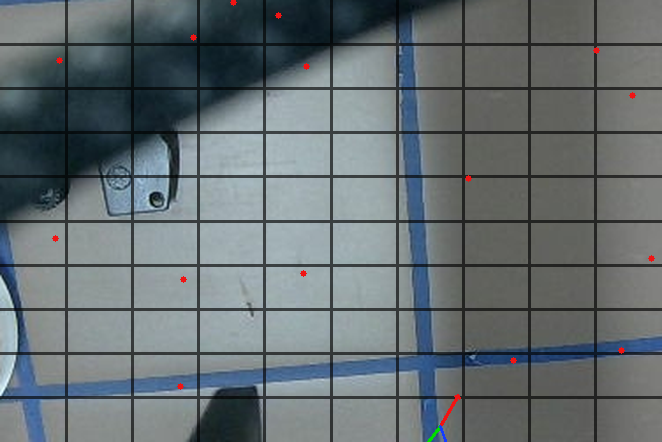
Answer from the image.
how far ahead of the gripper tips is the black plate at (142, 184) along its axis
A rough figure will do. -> about 299 mm
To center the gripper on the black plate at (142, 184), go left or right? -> left
